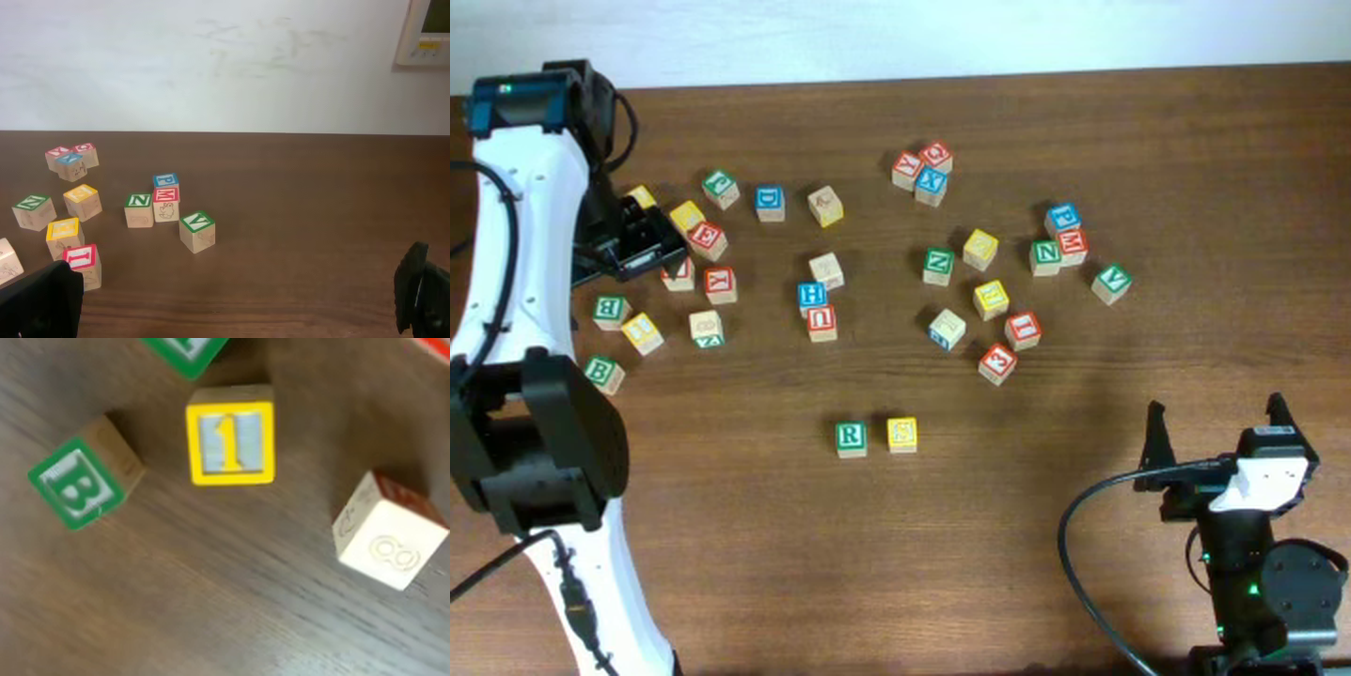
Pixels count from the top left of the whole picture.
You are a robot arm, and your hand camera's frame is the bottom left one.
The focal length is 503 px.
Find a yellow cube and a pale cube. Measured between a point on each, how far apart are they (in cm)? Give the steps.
Yellow cube: pixel (230, 438), depth ≈ 17.9 cm
Pale cube: pixel (390, 533), depth ≈ 18.5 cm
Offset in the image plane ≈ 6.8 cm
Depth offset = 18.5 - 17.9 = 0.6 cm
Total distance = √(offset in the image plane² + depth offset²) = √(6.8² + 0.6²) = 6.8 cm
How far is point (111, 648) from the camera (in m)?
0.271
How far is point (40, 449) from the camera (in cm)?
22.3
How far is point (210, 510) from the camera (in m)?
0.226
